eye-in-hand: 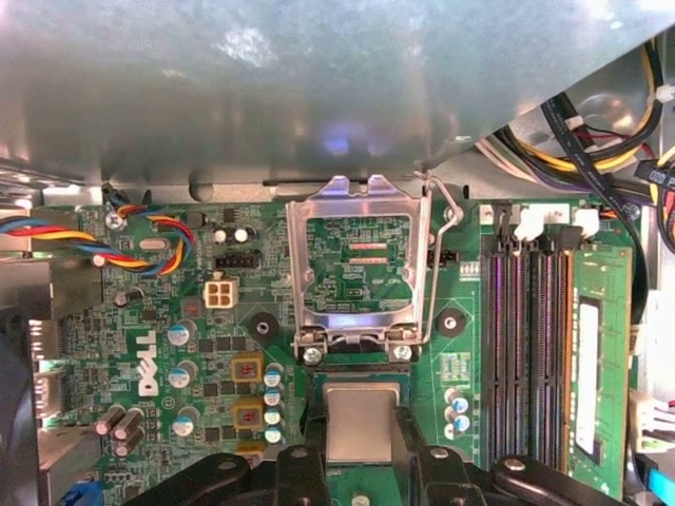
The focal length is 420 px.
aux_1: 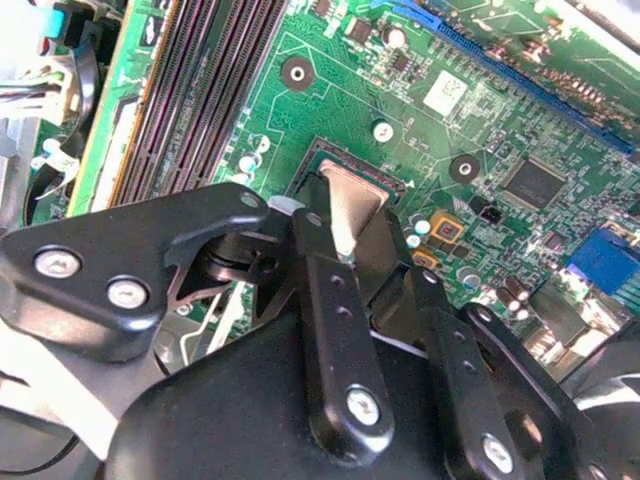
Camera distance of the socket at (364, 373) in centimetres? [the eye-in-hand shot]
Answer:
16.4 cm.
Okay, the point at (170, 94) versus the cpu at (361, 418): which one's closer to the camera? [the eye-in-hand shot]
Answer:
The point at (170, 94).
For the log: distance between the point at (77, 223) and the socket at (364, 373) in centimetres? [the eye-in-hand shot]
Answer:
12.7 cm.
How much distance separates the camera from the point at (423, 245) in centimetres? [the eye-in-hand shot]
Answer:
14.5 cm.
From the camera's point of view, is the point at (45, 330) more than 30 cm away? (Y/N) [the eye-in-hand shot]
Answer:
N.
